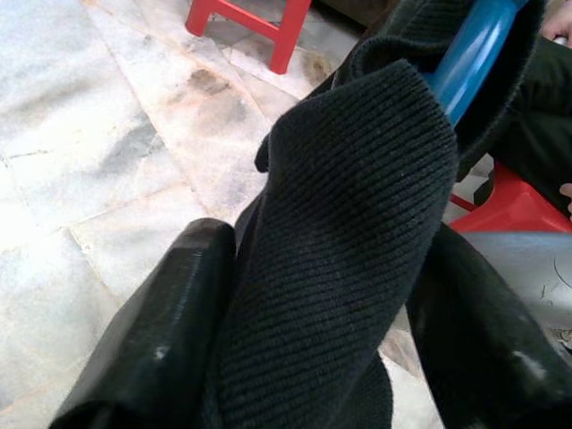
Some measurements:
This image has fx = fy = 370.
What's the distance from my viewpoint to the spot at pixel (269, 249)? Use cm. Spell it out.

seven centimetres

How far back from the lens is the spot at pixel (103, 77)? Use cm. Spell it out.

ninety centimetres

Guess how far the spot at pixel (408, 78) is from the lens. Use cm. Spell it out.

six centimetres

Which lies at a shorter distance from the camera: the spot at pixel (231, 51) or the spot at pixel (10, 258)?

the spot at pixel (10, 258)

